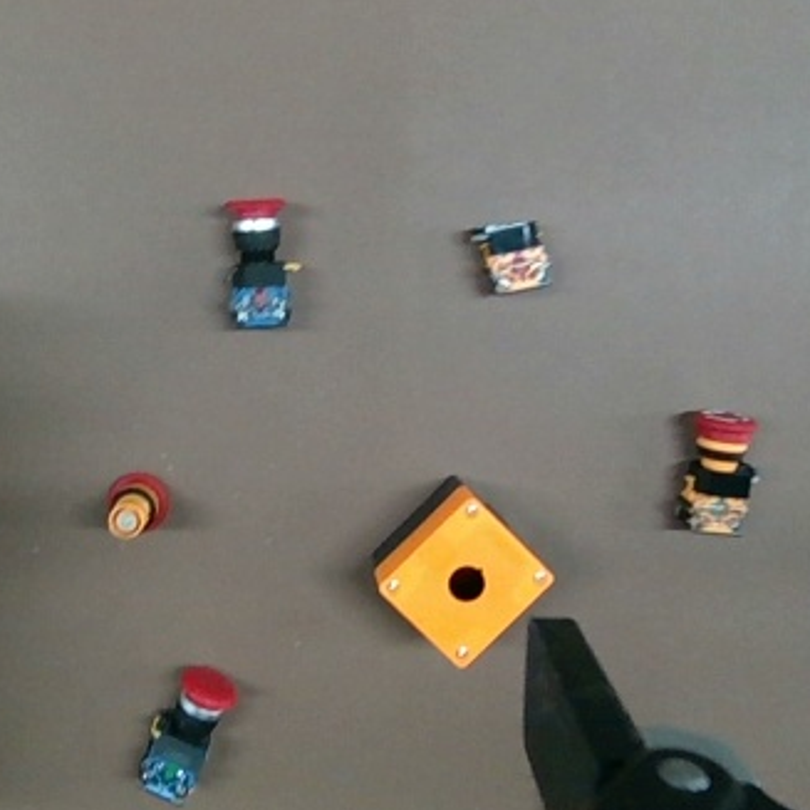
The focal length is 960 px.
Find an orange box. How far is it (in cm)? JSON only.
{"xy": [457, 573], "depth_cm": 56.8}
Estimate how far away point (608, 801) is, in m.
0.10
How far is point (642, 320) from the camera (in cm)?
61.5
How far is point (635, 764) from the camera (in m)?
0.11
